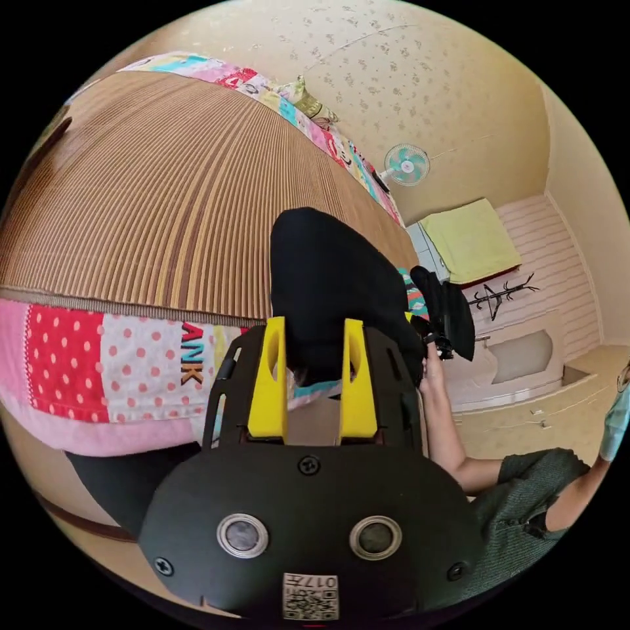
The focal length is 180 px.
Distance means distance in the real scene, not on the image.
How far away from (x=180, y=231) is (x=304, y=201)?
12.85 inches

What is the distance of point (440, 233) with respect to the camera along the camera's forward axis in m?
2.08

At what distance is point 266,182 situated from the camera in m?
0.32

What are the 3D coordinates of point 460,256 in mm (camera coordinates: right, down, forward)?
(1870, -826, 1926)

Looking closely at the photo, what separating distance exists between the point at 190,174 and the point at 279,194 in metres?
0.20

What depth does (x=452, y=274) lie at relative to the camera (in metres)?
1.96

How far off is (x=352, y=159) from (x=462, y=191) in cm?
189.7

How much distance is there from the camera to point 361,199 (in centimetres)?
79.8

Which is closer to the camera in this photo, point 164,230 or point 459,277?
point 164,230

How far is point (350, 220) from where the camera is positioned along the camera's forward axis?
586 mm

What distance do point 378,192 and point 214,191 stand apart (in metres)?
1.45

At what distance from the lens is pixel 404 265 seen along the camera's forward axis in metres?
0.95

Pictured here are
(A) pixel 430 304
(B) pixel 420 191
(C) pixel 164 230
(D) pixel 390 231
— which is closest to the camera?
(C) pixel 164 230

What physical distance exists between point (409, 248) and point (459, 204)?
1948 mm

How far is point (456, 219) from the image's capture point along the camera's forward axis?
6.378ft

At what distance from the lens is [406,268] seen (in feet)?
3.17

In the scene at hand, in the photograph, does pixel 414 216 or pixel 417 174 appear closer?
pixel 417 174

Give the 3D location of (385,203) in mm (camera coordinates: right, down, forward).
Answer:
(534, -930, 1248)

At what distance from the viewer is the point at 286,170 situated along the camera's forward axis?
1.291 ft

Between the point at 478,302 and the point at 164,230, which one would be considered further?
the point at 478,302

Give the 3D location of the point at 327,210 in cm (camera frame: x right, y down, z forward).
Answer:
(2.6, -32.2, 49.0)

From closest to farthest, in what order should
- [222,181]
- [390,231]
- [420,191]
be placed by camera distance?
[222,181], [390,231], [420,191]

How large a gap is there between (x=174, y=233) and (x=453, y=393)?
306.8 centimetres
